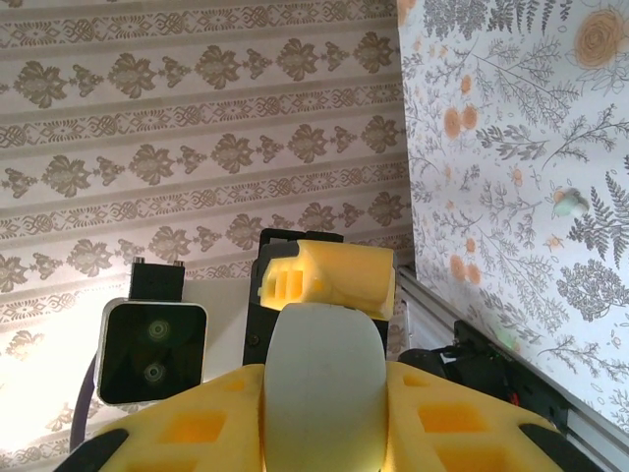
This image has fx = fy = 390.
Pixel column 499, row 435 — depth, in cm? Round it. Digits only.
6
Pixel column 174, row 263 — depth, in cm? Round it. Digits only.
69
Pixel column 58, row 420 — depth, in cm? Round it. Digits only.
71
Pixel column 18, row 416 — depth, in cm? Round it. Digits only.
70
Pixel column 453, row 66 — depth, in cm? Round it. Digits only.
48
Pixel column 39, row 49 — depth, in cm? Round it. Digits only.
58
